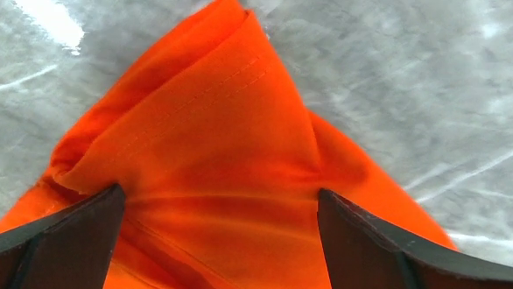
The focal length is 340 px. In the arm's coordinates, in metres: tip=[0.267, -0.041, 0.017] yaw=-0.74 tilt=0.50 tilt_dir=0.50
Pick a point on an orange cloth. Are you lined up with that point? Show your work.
Orange cloth: pixel (212, 144)
Going straight down, the gripper lands at: (217, 192)
Error right in the image ≈ -0.002 m
Error up in the image ≈ 0.024 m
Image right, in the arm's axes = (cos(yaw), sin(yaw)) = (cos(-0.74), sin(-0.74)) = (0.738, -0.674)
Image up, in the arm's axes = (-sin(yaw), cos(yaw)) = (0.674, 0.738)
Move = error right · image right + error up · image up = -0.002 · (0.738, -0.674) + 0.024 · (0.674, 0.738) = (0.015, 0.019) m
Target = tip + move = (0.267, -0.041) + (0.015, 0.019) = (0.282, -0.022) m
Distance to move = √(0.015² + 0.019²) = 0.024 m
Lined up (within 0.02 m)? 0.024 ≥ 0.02, so no
